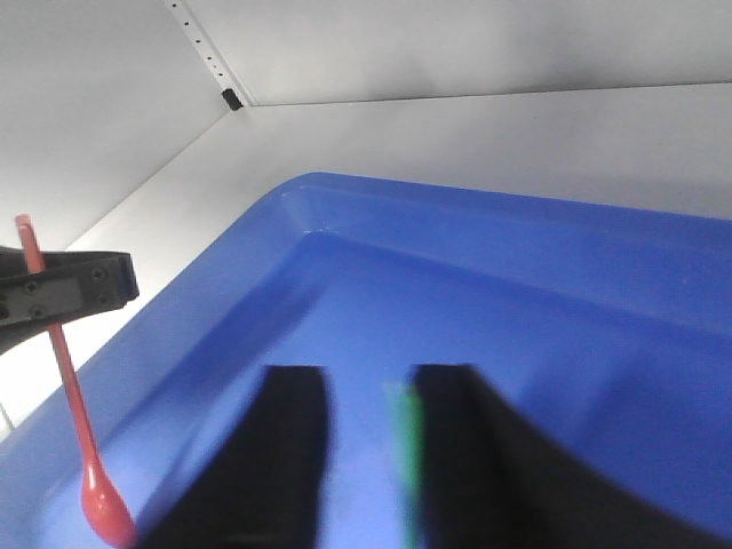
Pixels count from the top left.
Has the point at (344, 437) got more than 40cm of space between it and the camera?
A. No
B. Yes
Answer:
A.
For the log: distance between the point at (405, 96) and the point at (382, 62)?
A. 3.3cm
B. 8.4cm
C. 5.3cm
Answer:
A.
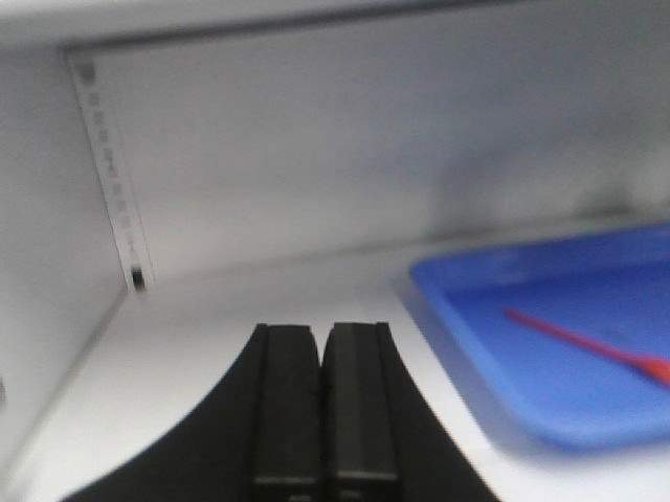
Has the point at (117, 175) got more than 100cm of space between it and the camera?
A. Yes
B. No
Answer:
B.
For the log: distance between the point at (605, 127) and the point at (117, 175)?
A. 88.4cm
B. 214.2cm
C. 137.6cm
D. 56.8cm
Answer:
D.
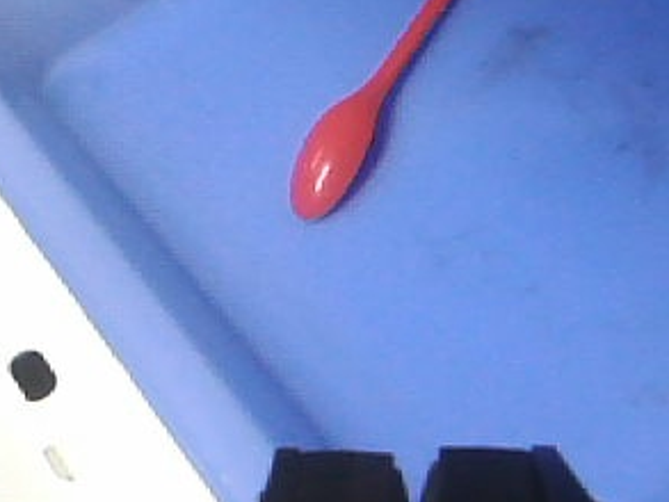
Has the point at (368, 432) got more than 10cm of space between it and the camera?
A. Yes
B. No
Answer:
A.
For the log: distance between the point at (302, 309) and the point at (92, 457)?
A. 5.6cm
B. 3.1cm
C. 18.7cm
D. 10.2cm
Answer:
A.
